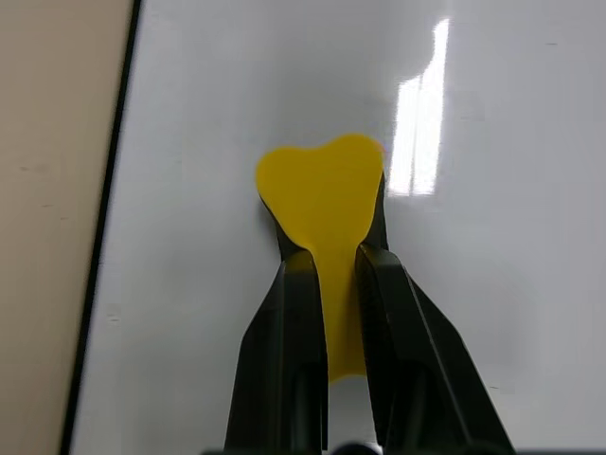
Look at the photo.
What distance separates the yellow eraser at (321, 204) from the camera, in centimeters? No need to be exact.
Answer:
Approx. 10 cm
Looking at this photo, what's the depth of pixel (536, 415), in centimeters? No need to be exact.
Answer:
Approx. 11 cm
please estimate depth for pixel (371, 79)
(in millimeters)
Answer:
Approx. 125 mm
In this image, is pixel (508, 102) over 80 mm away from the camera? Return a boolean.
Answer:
True
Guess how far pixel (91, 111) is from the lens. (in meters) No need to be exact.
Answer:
Approx. 0.13 m
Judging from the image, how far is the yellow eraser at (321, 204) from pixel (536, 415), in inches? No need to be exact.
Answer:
Approx. 4 in
